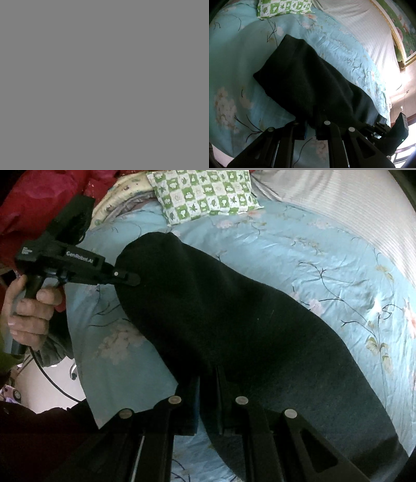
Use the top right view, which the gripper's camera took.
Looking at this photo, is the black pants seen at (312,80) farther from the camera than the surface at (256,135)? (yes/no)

yes

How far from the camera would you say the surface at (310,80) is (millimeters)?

About 142 mm.

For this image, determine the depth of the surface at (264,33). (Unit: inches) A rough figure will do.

The surface at (264,33) sits about 5 in away.

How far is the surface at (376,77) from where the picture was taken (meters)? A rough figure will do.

The camera is 0.53 m from the surface at (376,77).

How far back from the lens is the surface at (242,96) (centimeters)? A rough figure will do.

9 cm from the camera.

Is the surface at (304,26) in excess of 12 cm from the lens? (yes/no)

yes

